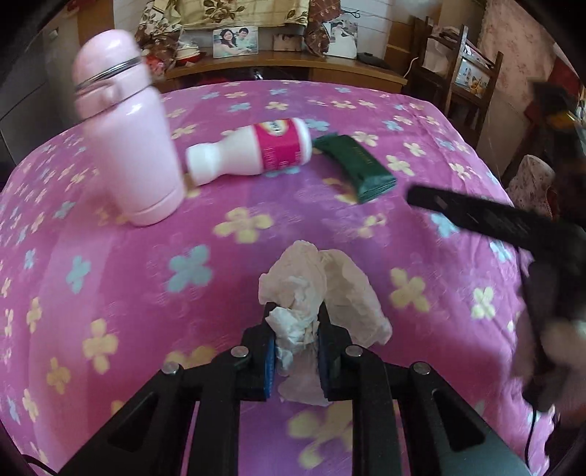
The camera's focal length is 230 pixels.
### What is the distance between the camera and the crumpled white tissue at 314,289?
Estimated at 10.5 cm.

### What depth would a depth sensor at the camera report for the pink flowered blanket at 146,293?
Roughly 13.9 cm.

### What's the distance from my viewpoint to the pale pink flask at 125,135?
10.2 cm, roughly.

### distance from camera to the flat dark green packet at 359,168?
The depth is 20.1 cm.

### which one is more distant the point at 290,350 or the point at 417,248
The point at 417,248 is deeper.

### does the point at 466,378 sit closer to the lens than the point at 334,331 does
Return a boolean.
false

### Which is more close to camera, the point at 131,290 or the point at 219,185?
I'd say the point at 131,290.

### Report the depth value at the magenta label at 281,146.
Looks like 17.7 cm.

